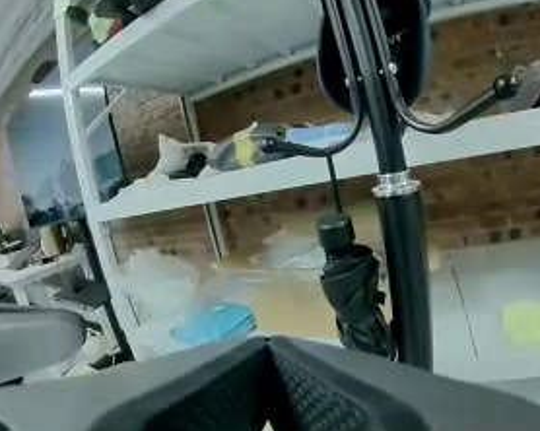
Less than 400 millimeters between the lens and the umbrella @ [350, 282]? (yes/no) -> yes
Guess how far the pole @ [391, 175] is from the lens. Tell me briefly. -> Its depth is about 299 millimeters.
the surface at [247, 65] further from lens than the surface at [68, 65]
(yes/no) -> yes
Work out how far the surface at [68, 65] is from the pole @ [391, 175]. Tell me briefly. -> They're about 1003 millimeters apart.
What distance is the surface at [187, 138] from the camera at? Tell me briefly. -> 1329 millimeters.
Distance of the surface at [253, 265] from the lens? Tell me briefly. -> Roughly 783 millimeters from the viewpoint.
